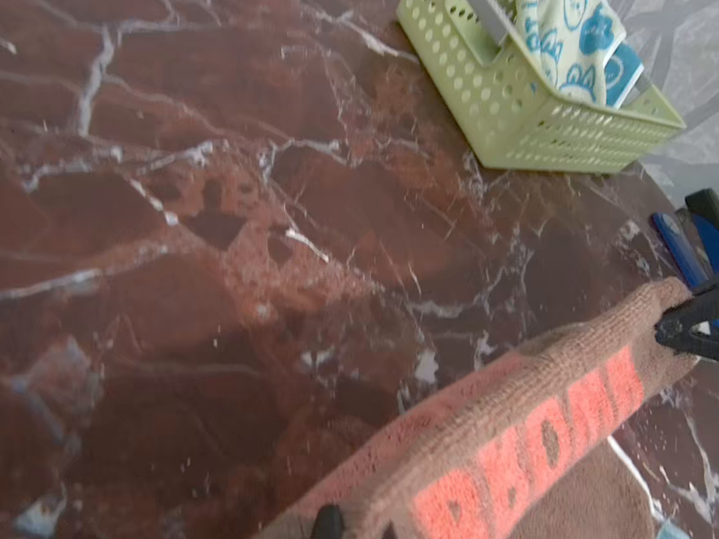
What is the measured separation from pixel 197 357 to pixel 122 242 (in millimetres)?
58

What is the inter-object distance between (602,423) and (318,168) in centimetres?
20.1

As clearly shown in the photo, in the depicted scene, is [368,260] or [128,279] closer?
[128,279]

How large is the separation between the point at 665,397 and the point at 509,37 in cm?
29.2

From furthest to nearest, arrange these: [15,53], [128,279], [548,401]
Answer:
1. [15,53]
2. [128,279]
3. [548,401]

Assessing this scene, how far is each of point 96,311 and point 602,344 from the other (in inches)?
8.23

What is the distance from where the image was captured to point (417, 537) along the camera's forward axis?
0.12m

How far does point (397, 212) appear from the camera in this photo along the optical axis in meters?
0.29

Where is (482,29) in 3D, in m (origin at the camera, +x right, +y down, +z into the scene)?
(0.102, -0.186, 0.368)

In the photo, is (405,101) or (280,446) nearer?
(280,446)

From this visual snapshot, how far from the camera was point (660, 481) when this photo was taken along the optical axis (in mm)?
288

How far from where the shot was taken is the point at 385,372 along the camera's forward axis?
0.732ft

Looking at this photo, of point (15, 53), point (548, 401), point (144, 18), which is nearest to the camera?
point (548, 401)

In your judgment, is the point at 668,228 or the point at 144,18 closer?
the point at 144,18

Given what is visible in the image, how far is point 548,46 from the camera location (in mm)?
505

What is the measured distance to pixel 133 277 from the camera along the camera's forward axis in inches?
7.24

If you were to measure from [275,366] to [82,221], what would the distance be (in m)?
0.10

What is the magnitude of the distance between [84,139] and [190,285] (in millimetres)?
84

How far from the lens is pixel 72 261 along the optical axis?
0.17m

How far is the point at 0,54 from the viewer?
207mm

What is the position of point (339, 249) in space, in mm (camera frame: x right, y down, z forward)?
(-12, -11, 252)

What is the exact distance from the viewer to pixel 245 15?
1.061 ft

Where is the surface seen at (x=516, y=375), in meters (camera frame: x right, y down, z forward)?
(0.056, 0.036, 0.155)
